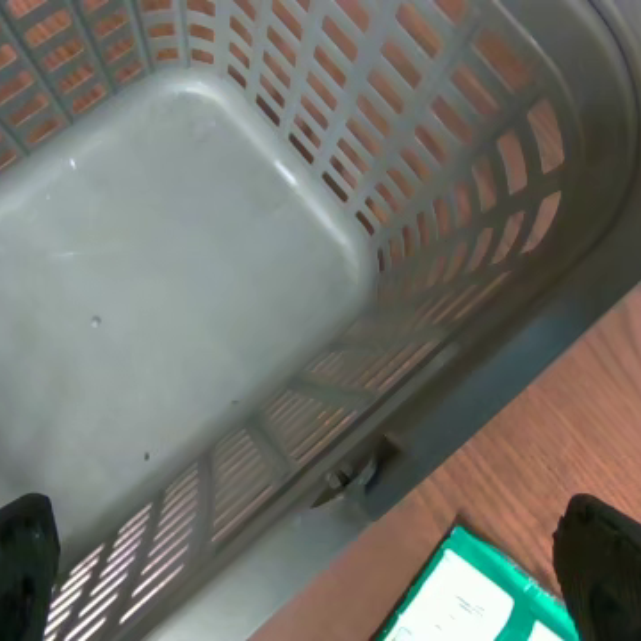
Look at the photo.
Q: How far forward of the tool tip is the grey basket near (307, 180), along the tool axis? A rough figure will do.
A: It's 36cm.
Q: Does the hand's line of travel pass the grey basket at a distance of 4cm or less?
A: yes
